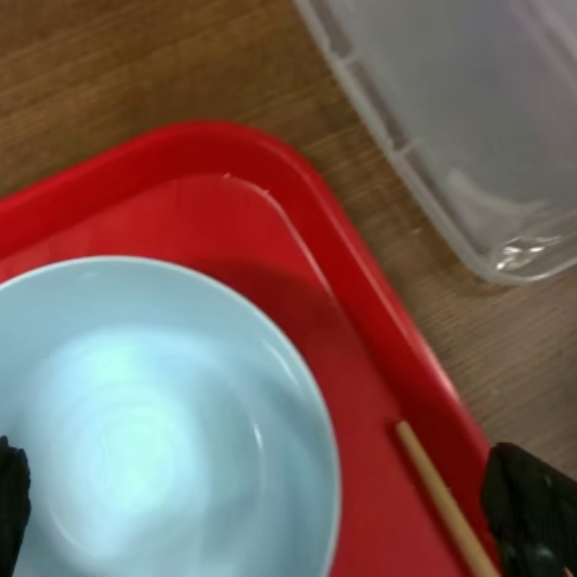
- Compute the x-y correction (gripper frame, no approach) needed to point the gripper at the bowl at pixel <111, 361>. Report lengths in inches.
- Move 2.0 inches left and 1.2 inches down.
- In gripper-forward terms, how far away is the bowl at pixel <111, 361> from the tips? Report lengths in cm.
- Around 8.2 centimeters to go.
